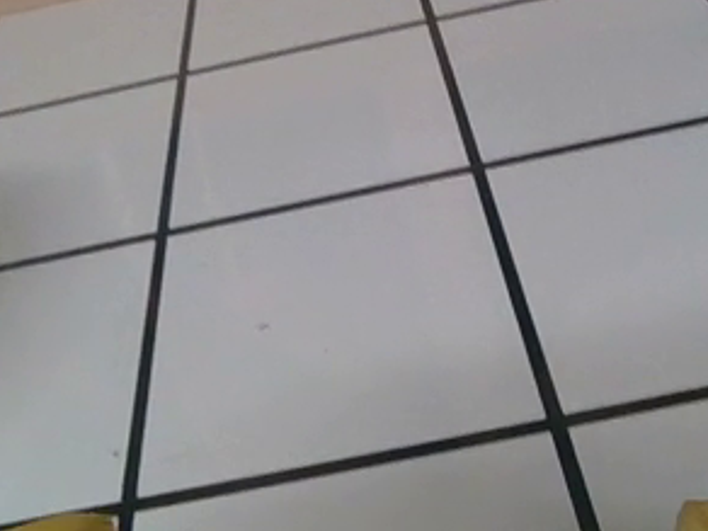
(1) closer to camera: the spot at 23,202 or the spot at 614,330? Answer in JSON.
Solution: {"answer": "spot at 614,330"}
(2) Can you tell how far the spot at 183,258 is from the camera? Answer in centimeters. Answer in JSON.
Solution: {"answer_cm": 28.8}
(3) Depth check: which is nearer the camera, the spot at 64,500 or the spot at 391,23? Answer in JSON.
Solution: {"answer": "spot at 64,500"}
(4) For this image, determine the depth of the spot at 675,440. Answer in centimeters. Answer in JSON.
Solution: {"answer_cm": 20.7}
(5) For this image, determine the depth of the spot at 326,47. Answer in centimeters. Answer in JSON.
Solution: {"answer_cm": 36.9}
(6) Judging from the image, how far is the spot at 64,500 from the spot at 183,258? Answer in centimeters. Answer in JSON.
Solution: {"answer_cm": 8.4}
